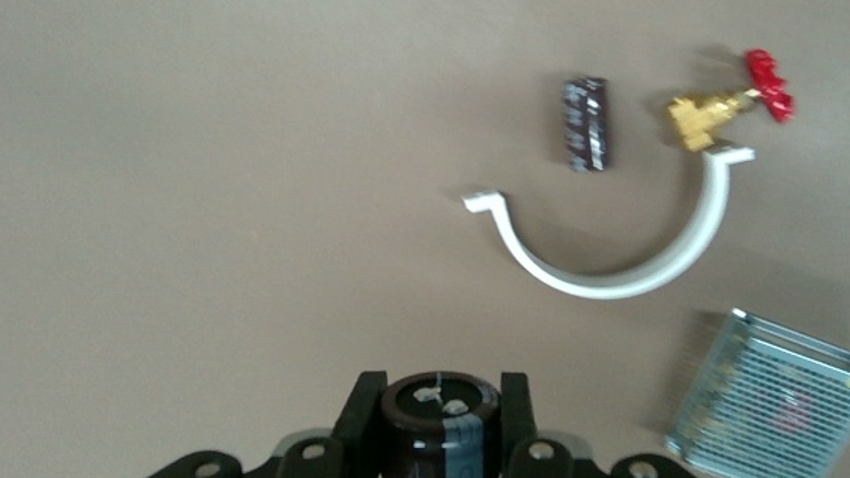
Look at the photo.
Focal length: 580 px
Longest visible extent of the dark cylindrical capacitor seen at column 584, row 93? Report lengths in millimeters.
62 millimeters
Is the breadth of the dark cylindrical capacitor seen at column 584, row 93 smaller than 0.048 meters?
yes
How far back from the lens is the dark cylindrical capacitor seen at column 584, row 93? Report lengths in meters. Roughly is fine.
0.38 meters
